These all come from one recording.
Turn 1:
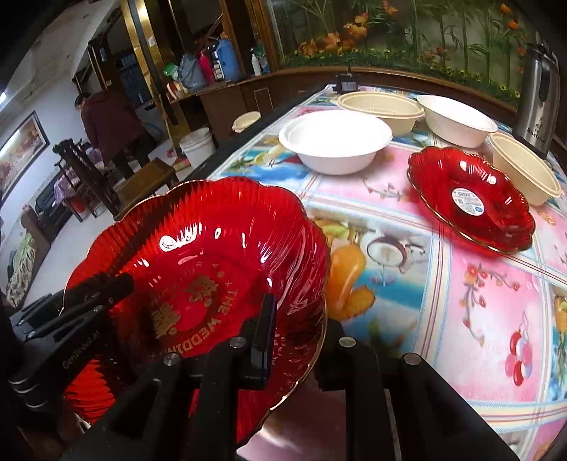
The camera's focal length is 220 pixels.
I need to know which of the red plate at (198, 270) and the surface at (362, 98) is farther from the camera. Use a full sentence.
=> In terms of distance to the camera, between the red plate at (198, 270) and the surface at (362, 98) the larger belongs to the surface at (362, 98).
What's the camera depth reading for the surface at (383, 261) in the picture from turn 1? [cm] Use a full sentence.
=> Along the camera's viewing axis, the surface at (383, 261) in the picture from turn 1 is 16.5 cm out.
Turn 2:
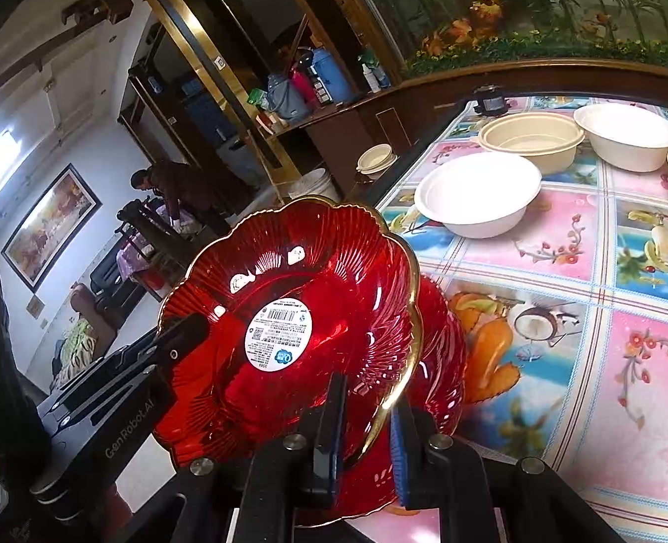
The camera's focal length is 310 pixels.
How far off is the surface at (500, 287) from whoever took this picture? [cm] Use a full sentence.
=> Looking through the camera, the surface at (500, 287) is about 22.9 cm away.
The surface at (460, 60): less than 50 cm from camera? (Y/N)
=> N
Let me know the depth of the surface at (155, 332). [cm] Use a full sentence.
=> Relative to the camera, the surface at (155, 332) sits at a depth of 17.1 cm.
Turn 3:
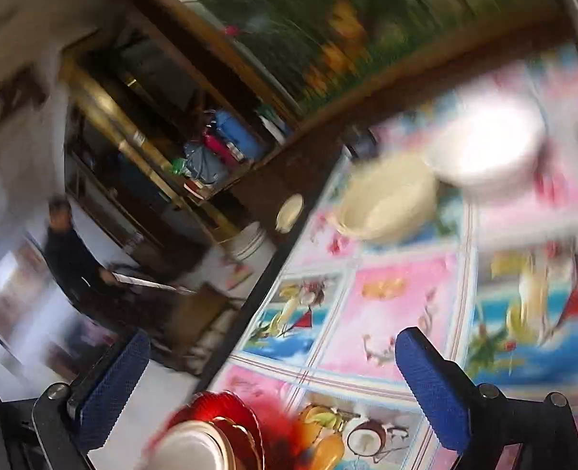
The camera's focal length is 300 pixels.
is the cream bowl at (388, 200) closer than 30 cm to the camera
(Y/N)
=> N
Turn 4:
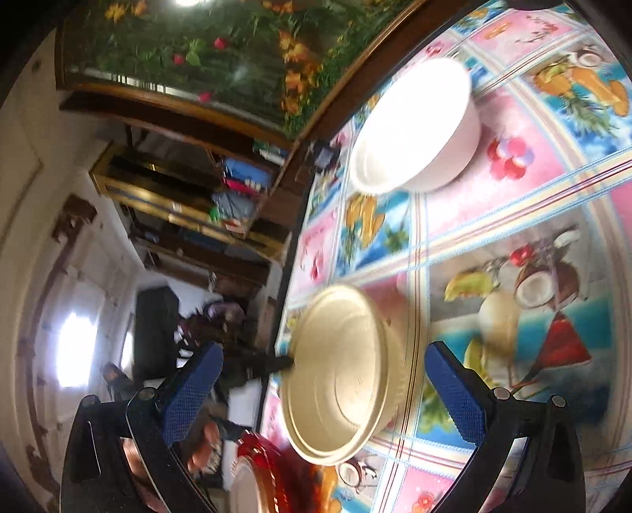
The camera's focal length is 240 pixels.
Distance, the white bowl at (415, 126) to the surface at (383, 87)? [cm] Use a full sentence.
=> The surface at (383, 87) lies at a distance from the white bowl at (415, 126) of about 25.7 cm.
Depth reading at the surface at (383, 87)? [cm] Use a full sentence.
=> In this image, the depth of the surface at (383, 87) is roughly 35.9 cm.
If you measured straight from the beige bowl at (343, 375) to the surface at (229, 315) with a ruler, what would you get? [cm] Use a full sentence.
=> The segment joining the beige bowl at (343, 375) and the surface at (229, 315) has a length of 357.3 cm.
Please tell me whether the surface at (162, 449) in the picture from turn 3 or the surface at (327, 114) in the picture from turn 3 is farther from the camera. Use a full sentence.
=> Given the surface at (162, 449) in the picture from turn 3 and the surface at (327, 114) in the picture from turn 3, the farther one from the lens is the surface at (327, 114) in the picture from turn 3.
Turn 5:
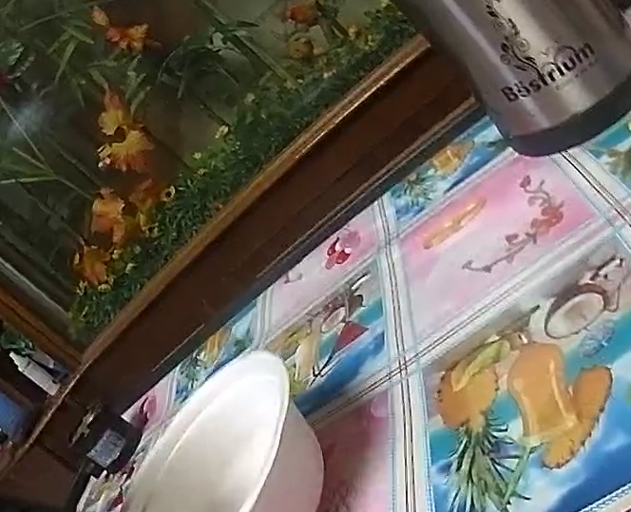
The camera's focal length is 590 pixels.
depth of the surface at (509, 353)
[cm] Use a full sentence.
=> The surface at (509, 353) appears at a camera distance of 25.9 cm.
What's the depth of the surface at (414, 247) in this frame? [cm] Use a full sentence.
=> In this image, the depth of the surface at (414, 247) is roughly 41.5 cm.
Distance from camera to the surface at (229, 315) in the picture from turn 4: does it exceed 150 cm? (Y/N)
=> Y
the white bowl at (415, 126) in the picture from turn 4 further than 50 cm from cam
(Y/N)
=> N
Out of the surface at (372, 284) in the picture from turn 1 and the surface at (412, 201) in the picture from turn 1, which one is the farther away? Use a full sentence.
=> Measured from the camera, the farther of the surface at (372, 284) in the picture from turn 1 and the surface at (412, 201) in the picture from turn 1 is the surface at (412, 201) in the picture from turn 1.
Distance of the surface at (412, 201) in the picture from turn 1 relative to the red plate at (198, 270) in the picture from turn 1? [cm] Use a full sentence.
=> Going straight from the red plate at (198, 270) in the picture from turn 1 to the surface at (412, 201) in the picture from turn 1 covers 21.7 cm.
